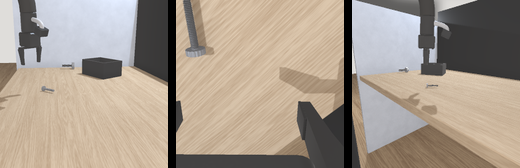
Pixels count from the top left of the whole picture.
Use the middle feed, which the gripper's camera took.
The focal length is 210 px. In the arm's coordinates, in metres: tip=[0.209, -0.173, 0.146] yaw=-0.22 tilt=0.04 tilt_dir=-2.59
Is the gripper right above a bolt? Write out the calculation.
Bolt: at (192, 32)
Spot straight below the gripper: (251, 46)
Offset right in the image ≈ -0.055 m
Offset up in the image ≈ 0.017 m
Image right, in the arm's axes = (cos(yaw), sin(yaw)) = (cos(-0.22), sin(-0.22)) = (0.976, -0.218)
Image up, in the arm's axes = (-sin(yaw), cos(yaw)) = (0.218, 0.976)
Move = offset right × image right + offset up × image up = -0.055 × (0.976, -0.218) + 0.017 × (0.218, 0.976) = (-0.050, 0.029) m
New position = tip + move = (0.209, -0.173) + (-0.050, 0.029) = (0.159, -0.144) m
Length of the move = √((-0.050)² + 0.029²) = 0.058 m
Lined up (within 0.02 m)? 0.058 ≥ 0.02, so no
